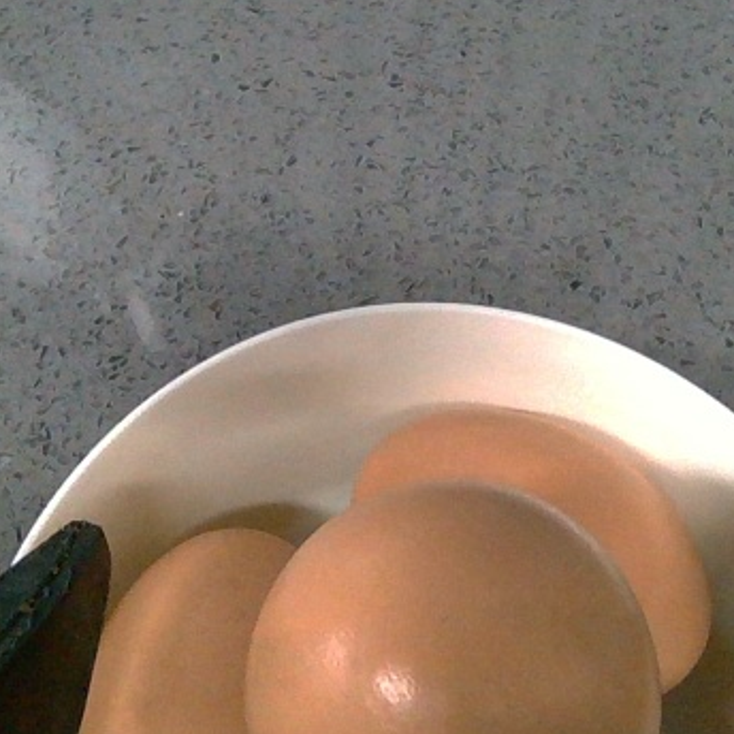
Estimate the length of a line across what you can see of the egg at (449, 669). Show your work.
Actual size ≈ 3.9 cm
Opposite edges: (248, 669), (656, 669)
Size in pixels = 656 - 248 = 408 px
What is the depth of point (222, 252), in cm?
19.8
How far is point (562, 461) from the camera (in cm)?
12.1
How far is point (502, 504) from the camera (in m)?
0.09
